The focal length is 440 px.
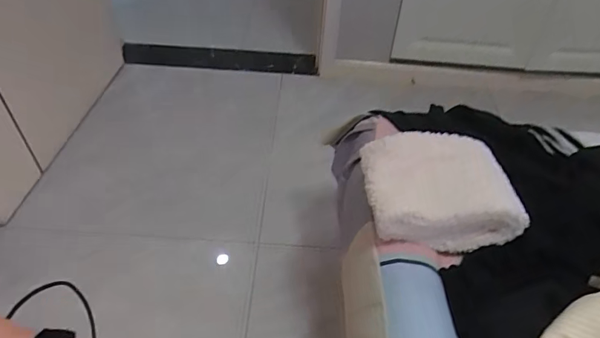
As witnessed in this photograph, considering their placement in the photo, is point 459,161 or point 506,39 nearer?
point 459,161

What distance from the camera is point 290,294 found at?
113.9cm

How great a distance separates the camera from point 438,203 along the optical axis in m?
0.632

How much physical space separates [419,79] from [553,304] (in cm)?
121.4

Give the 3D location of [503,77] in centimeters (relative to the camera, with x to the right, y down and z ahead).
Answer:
(75.7, -33.9, 164.1)

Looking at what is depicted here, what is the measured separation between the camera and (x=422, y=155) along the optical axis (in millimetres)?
683

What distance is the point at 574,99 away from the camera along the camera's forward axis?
1.582 metres

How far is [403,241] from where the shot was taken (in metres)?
0.674

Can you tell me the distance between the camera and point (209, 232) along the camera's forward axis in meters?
1.171

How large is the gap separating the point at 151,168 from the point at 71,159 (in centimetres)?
23.6

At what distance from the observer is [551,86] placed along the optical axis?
1.605 m

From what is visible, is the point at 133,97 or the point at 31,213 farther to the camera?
the point at 133,97

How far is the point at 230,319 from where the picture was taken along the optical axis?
111.3cm

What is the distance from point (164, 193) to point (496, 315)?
3.104 ft

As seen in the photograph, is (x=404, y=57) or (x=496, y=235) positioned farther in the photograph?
(x=404, y=57)

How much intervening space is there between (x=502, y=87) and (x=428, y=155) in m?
1.145

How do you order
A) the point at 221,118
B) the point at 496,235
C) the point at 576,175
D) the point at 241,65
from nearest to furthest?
the point at 496,235
the point at 576,175
the point at 221,118
the point at 241,65

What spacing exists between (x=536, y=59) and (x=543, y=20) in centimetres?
14.7

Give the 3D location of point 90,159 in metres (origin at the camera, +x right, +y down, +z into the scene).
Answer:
(-0.634, -0.028, 1.335)

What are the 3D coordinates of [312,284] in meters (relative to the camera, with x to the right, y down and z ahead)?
(0.032, 0.299, 1.145)

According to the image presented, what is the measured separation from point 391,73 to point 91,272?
1.185 m

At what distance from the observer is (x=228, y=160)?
1.442 meters

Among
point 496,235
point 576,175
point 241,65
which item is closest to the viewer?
point 496,235
